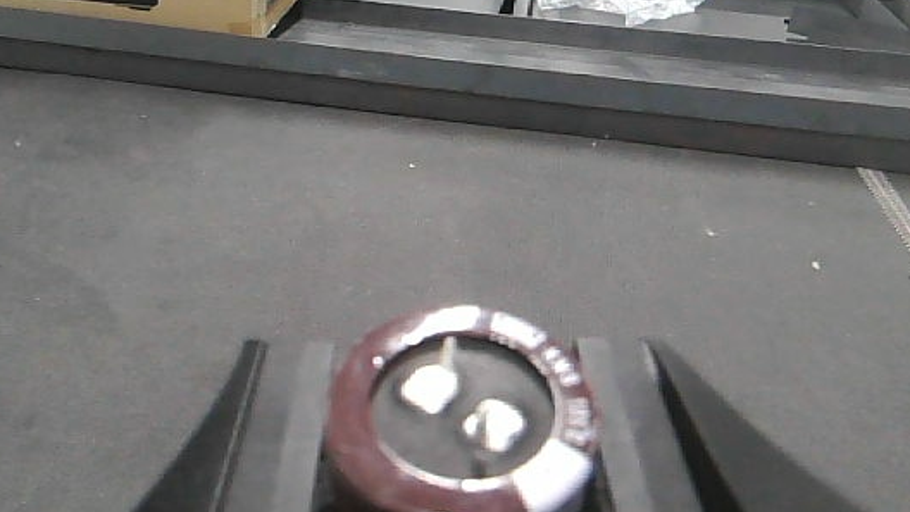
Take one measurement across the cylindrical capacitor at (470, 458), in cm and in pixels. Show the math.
Real size ≈ 2.7 cm
Edge pixels: (330, 458), (593, 458)
Apparent size = 593 - 330 = 263 px
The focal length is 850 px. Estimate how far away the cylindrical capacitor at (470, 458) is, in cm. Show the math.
Distance from the camera = focal length × real size / apparent size = 850 × 2.7 / 263 = 8.7 cm
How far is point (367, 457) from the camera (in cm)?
8.6
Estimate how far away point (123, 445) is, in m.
0.549
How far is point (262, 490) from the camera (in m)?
0.084
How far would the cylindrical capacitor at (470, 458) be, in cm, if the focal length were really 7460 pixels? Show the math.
Distance from the camera = focal length × real size / apparent size = 7460 × 2.7 / 263 = 76.6 cm
